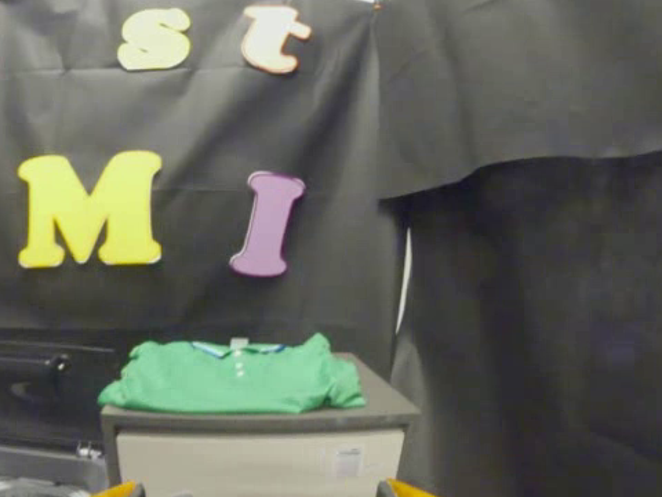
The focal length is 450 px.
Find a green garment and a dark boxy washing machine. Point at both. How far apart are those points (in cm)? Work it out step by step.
Green garment: pixel (188, 377), depth ≈ 58.6 cm
Dark boxy washing machine: pixel (17, 464), depth ≈ 70.2 cm
Difference in the image plane ≈ 44.1 cm
Depth difference = 70.2 - 58.6 = 11.6 cm
Straight-line distance = √(difference in the image plane² + depth difference²) = √(44.1² + 11.6²) = 45.6 cm
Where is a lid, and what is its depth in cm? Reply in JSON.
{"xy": [29, 381], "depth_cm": 74.5}
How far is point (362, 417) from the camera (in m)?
0.509
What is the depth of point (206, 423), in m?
0.487
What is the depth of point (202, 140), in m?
1.008
